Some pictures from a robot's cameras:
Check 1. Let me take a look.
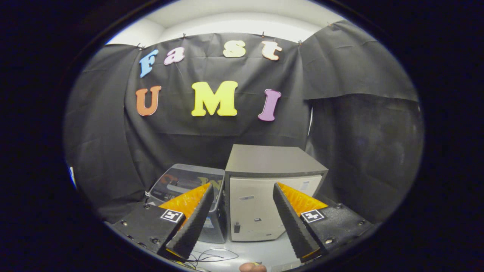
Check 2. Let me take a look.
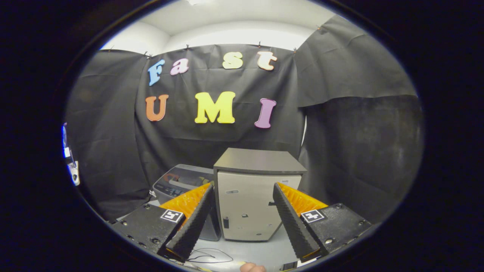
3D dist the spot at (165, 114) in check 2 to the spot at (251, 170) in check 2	1.108 m
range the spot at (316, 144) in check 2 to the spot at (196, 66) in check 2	1.400 m
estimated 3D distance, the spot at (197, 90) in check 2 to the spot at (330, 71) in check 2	1.098 m
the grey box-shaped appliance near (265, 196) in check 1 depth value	0.385 m
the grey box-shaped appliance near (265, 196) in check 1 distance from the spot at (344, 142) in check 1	0.623 m
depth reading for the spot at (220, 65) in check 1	0.824 m
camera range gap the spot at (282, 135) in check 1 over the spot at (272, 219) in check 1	0.519 m
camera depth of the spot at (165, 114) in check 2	1.026 m
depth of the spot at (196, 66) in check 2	0.969 m
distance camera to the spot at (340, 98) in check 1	0.558 m
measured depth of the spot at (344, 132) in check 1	0.573 m
